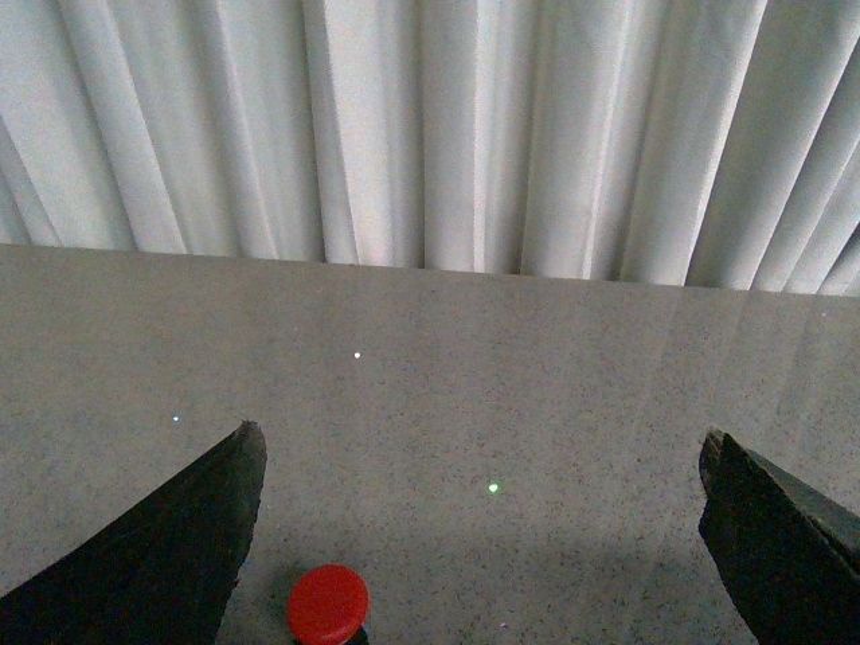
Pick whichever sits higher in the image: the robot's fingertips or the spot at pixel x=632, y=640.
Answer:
the robot's fingertips
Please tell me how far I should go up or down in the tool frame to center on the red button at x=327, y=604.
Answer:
down: 0.167 m
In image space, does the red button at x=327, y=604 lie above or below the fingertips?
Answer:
below
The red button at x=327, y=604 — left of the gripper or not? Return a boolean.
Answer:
true
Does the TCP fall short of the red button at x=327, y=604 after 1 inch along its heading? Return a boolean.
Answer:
true
